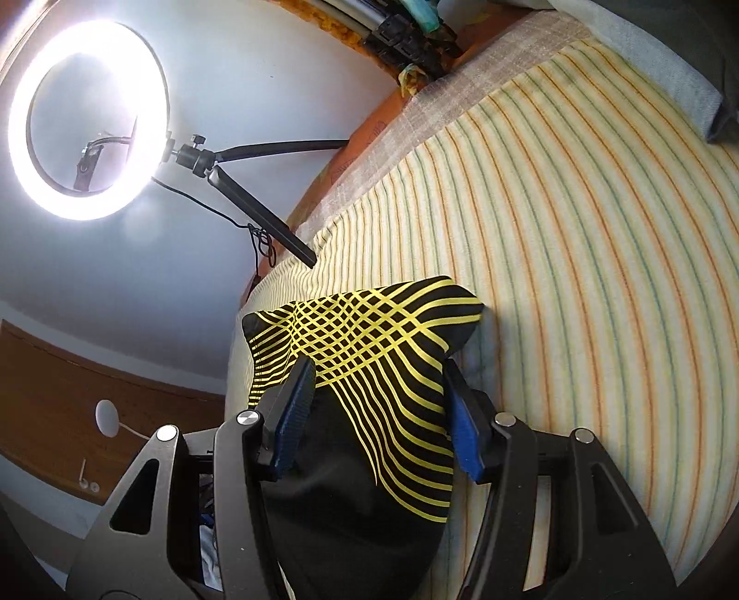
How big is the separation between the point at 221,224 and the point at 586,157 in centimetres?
50.5

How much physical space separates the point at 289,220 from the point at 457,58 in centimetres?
33.6

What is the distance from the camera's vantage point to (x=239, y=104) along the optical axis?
26.0cm

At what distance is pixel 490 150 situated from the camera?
12.9 cm

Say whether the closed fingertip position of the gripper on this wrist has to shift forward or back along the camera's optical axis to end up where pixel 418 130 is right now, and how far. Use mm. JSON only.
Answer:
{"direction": "forward", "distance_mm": 61}

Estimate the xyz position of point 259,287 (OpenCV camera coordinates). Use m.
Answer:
(-0.175, -0.008, 0.427)

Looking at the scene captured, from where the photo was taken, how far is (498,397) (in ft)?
0.316

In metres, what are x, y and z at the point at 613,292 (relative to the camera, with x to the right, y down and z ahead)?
(0.081, 0.000, 0.070)

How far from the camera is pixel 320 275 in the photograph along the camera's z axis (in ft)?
0.825

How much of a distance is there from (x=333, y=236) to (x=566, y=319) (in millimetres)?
207

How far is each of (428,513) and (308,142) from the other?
36.5cm

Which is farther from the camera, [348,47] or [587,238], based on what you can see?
[348,47]

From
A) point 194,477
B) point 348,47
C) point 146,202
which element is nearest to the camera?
point 194,477

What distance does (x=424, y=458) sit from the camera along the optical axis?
98 mm

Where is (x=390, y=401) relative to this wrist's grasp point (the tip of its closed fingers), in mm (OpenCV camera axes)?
(7, 9, -16)

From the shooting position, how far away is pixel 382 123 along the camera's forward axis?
257mm

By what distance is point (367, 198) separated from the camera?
220 millimetres

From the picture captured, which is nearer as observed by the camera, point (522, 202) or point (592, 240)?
point (592, 240)

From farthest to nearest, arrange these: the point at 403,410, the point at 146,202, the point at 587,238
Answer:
the point at 146,202
the point at 403,410
the point at 587,238

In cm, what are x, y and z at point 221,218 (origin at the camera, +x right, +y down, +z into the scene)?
(-25.3, -12.6, 42.8)

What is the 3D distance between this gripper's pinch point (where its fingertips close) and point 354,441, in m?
0.040

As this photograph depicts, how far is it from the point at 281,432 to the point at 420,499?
0.065 m

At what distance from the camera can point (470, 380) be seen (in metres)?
0.110

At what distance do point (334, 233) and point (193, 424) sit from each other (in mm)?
1740

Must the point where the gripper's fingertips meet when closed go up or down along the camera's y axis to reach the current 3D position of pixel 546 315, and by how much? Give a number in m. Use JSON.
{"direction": "up", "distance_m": 0.028}

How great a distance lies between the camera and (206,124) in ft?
0.895
